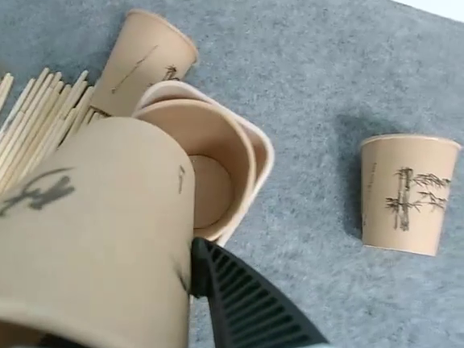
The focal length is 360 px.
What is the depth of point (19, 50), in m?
0.367
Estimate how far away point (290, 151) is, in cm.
34.3
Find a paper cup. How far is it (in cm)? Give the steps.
Location: (408, 168)
Endpoints: (395, 248), (412, 135)
Apparent span = √((412 - 395)² + (248 - 135)²) = 114 px
Real span ≈ 8.7 cm
Depth = focal length × real span / apparent span = 360 × 8.7 / 114 = 27.5 cm
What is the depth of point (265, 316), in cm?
9.0
